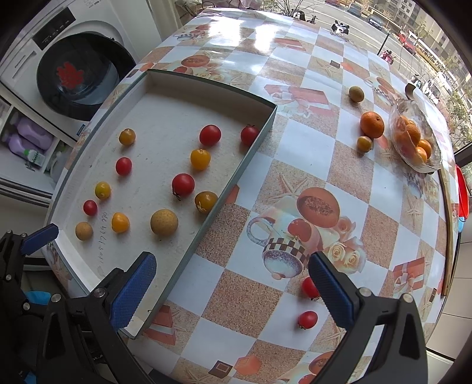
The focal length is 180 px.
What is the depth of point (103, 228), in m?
0.18
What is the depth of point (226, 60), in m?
0.24
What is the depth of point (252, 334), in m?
0.16
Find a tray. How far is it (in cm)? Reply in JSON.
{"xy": [166, 107], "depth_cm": 21.6}
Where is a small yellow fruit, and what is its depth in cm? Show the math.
Pixel: (164, 221)
Opposite edges: (164, 208), (164, 235)
Size in the image = 235 - 208 = 27 px
Real size ≈ 2.5 cm
Depth = focal length × real size / size in the image = 180 × 2.5 / 27 = 16.7 cm
